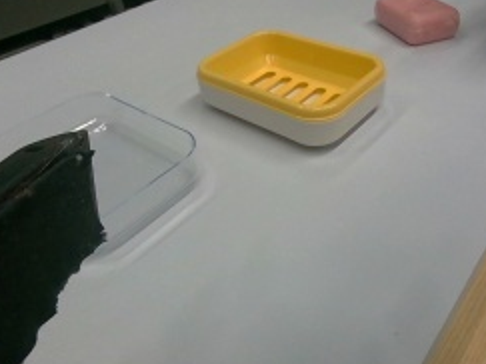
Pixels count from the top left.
What's the actual width across the yellow soap dish? I need it in cm. Just the number. 13.7
What is the distance between the camera and the pink soap bar? I need it in cm. Just the number. 40.5
In this picture, how far from the camera is the yellow soap dish? I need it in cm. Just the number. 35.9
Distance of the yellow soap dish seen at [291, 83] relative to the pink soap bar seen at [417, 17]? I need it in cm. Just the number. 14.5
